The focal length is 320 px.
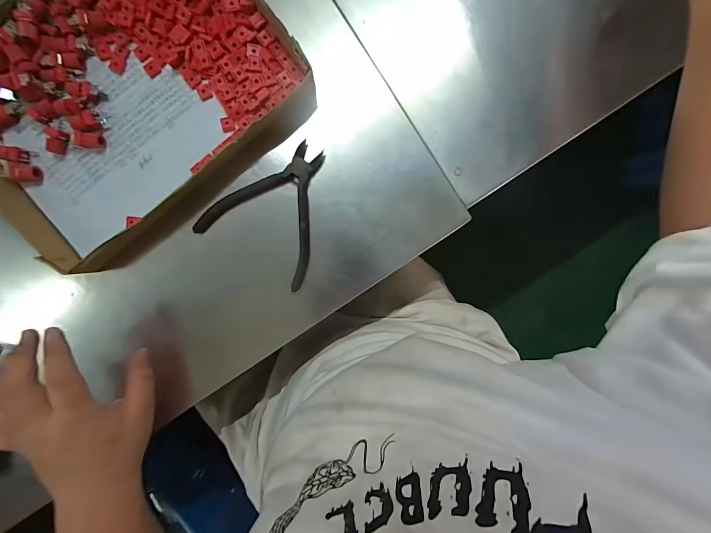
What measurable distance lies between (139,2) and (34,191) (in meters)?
0.219

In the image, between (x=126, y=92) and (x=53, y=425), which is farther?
(x=126, y=92)

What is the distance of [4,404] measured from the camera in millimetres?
248

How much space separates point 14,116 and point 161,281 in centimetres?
22.1

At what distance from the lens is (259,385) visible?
0.486 meters

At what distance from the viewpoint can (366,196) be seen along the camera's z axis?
33.8 cm

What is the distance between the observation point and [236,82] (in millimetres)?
316

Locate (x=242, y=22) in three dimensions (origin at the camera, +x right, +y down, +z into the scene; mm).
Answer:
(-111, -240, 310)

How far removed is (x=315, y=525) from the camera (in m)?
0.231

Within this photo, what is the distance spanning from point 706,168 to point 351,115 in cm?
31.7

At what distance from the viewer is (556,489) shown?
0.174m

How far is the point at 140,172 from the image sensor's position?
1.070 ft

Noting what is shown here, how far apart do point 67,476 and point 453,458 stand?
1.054 feet

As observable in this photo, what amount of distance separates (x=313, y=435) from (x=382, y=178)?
28.2cm

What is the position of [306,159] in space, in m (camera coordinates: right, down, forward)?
(-0.051, -0.111, 0.329)

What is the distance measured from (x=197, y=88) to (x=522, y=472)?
42.3 cm

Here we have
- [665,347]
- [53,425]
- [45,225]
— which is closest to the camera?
[665,347]

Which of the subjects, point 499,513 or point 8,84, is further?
point 8,84

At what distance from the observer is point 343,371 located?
0.371 metres

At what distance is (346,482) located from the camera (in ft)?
0.860

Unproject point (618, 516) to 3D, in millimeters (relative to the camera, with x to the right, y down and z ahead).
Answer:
(126, 120, 151)

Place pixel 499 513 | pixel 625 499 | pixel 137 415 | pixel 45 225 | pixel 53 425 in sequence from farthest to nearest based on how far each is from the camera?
1. pixel 45 225
2. pixel 137 415
3. pixel 53 425
4. pixel 499 513
5. pixel 625 499

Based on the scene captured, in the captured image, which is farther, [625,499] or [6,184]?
[6,184]
